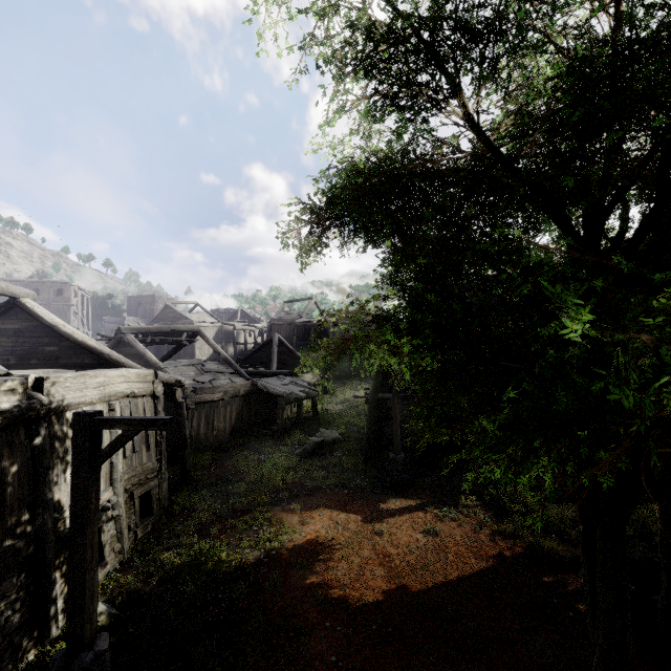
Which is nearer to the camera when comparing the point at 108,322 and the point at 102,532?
the point at 102,532

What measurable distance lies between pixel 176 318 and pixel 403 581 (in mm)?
44403

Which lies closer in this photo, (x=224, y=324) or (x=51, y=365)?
(x=51, y=365)

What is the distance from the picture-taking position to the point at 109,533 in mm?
8602

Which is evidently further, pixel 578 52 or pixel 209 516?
pixel 209 516

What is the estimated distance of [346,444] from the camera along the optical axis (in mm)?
18312

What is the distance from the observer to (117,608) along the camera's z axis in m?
7.41

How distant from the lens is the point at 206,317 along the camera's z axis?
47375 millimetres

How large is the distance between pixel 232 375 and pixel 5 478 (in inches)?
567

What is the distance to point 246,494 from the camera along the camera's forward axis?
500 inches

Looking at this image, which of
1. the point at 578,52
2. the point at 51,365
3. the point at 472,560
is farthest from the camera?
the point at 51,365

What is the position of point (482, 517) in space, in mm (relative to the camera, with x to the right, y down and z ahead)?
(4771, 5892, 10867)

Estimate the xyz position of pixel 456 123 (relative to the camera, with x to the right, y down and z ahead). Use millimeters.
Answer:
(1352, -2371, 3746)

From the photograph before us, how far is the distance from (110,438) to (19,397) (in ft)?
9.71

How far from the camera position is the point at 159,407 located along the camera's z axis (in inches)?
448

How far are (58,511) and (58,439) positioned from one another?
1.46m

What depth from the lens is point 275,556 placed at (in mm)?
9172

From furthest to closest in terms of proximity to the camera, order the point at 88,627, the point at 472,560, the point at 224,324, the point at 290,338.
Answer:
the point at 224,324 > the point at 290,338 > the point at 472,560 > the point at 88,627

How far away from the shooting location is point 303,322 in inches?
1716

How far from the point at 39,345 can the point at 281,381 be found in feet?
44.1

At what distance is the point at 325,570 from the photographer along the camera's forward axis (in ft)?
28.1

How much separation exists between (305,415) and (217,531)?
47.8 ft

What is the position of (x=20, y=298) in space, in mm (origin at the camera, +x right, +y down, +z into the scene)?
(-10630, -1256, 11320)
